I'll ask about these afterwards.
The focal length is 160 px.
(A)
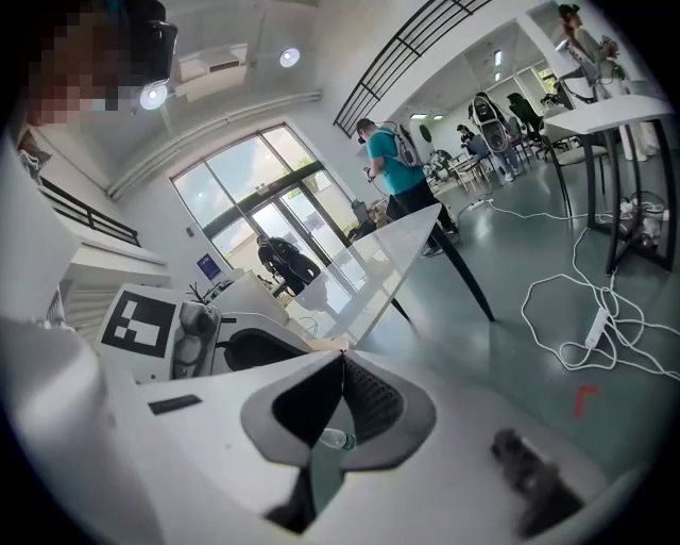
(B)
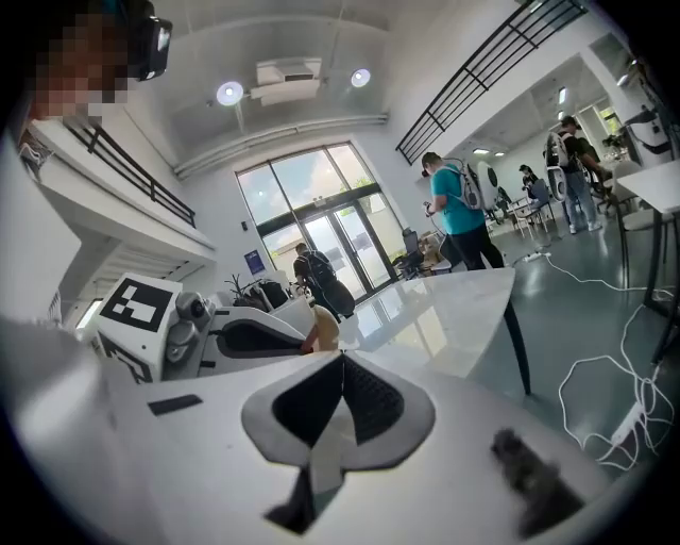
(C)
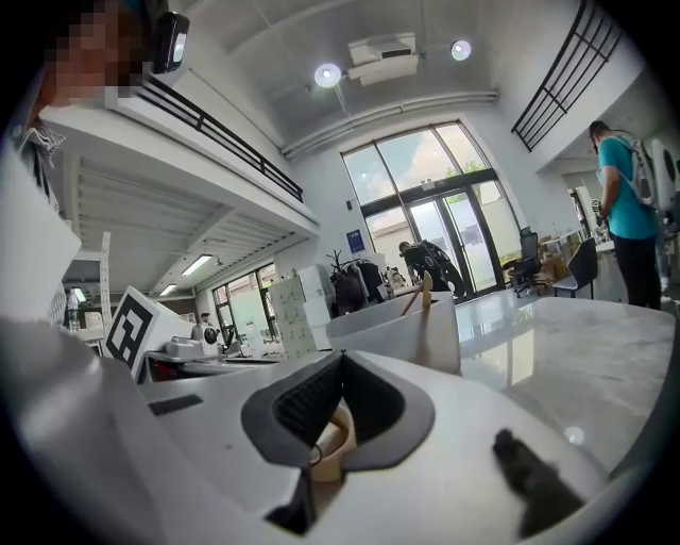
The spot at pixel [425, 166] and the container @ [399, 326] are 4387 mm apart.
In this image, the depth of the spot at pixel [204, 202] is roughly 1659 mm.
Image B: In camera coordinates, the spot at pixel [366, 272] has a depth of 4070 mm.
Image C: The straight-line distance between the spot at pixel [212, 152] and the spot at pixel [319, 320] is 2967 mm.
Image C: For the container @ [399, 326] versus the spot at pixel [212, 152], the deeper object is the spot at pixel [212, 152].
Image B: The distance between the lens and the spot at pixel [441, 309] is 469 mm.
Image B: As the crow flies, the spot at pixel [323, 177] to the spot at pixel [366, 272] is 2865 mm.
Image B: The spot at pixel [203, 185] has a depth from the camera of 2913 mm.
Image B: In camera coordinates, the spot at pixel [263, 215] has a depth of 3512 mm.
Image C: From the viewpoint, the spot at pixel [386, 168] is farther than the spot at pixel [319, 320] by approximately 481 mm.
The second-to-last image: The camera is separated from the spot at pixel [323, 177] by 4068 mm.
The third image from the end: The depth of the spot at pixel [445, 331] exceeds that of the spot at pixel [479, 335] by 193 mm.
